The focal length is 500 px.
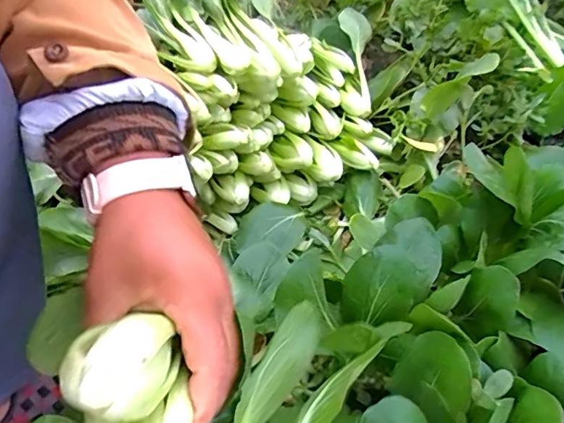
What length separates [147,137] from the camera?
0.308 meters

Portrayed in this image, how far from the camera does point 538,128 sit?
64.5 cm

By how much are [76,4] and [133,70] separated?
76 millimetres

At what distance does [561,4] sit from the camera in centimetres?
79.6

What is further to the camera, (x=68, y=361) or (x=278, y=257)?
(x=278, y=257)

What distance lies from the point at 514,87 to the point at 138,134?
0.536 meters

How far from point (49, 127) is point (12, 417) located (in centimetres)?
33.8

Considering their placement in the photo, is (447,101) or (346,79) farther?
(346,79)

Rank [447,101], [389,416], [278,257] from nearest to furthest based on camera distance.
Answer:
[389,416] < [278,257] < [447,101]

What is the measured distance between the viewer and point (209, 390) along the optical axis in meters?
0.252

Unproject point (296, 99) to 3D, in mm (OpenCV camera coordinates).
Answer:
(20, -149, 670)

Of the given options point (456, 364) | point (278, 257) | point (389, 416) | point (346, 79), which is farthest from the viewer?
point (346, 79)

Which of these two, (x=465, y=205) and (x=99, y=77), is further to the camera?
(x=465, y=205)

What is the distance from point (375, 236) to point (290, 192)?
0.555 feet

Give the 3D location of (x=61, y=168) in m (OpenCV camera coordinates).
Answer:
(-0.131, -0.026, 0.306)

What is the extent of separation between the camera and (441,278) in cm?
49.0

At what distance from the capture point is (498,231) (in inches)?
19.23

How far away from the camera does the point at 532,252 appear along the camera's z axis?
17.10 inches

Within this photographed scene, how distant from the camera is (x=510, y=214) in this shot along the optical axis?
1.494ft

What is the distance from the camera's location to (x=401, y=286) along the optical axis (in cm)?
41.0

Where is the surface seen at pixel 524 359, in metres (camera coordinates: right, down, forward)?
(0.212, 0.130, 0.420)

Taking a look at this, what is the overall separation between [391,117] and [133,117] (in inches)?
17.93

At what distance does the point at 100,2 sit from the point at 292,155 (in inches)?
12.56
